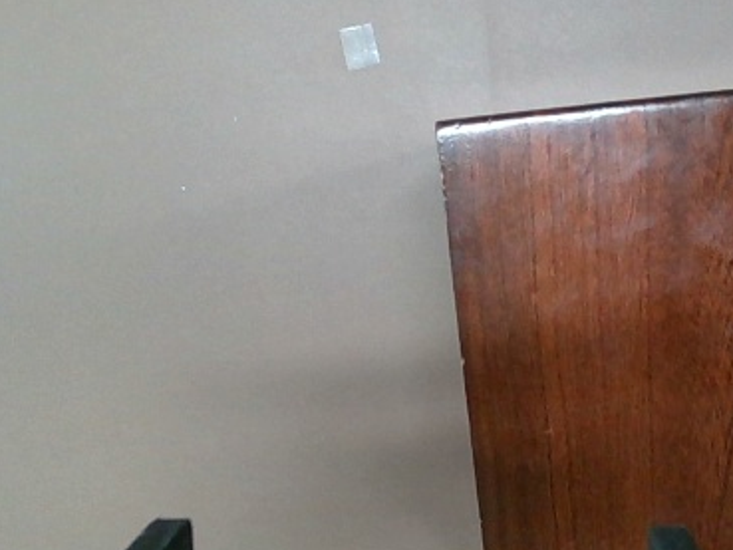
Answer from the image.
Does the spot at pixel column 545, row 545 or the spot at pixel column 527, row 64 sit farther from the camera?
Answer:
The spot at pixel column 527, row 64
Range to the spot at pixel column 96, row 183?
Answer:
Approximately 59.7 centimetres
Guess how far the spot at pixel column 378, row 294 is from the lens.
Answer:
Approximately 57.7 centimetres
If I drew a straight line from the spot at pixel column 231, row 497 to the spot at pixel column 44, row 334, how long would it be?
Answer:
Approximately 18.7 centimetres
